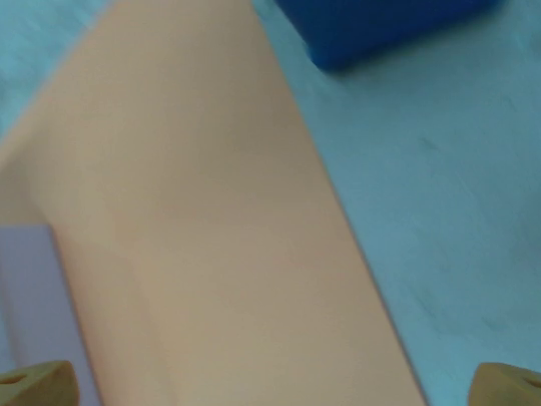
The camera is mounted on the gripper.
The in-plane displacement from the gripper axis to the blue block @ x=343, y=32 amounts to 2.1 centimeters right and 7.5 centimeters up.
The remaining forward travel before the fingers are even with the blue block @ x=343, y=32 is 6.7 centimeters.
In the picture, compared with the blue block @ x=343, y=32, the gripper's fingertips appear lower.
